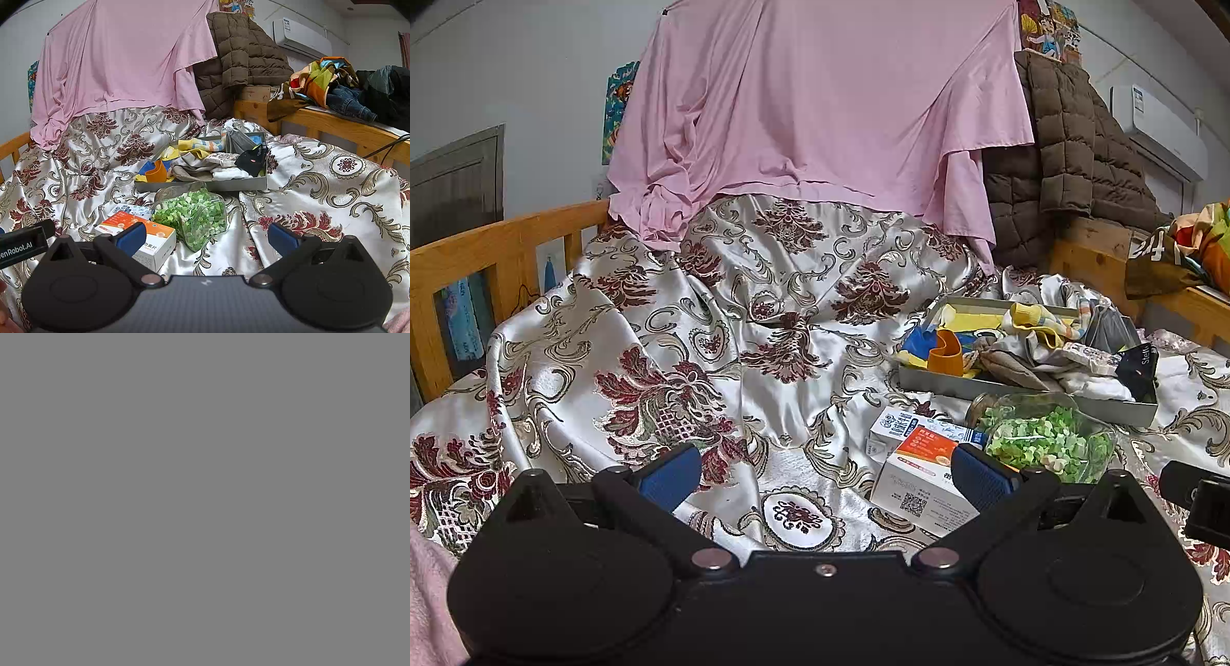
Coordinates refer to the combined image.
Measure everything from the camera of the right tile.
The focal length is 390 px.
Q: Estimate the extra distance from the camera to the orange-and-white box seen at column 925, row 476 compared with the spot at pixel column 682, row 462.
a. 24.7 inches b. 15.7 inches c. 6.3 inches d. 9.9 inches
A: c. 6.3 inches
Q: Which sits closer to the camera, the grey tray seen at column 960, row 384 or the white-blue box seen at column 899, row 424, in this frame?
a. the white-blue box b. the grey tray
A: a. the white-blue box
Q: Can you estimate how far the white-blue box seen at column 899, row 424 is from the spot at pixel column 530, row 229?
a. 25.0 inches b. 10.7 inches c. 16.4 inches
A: a. 25.0 inches
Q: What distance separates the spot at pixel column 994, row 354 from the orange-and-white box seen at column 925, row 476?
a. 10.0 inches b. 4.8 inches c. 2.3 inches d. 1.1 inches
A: a. 10.0 inches
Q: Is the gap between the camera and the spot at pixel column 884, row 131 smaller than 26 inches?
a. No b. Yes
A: a. No
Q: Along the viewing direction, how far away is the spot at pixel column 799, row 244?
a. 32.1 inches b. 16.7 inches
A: a. 32.1 inches
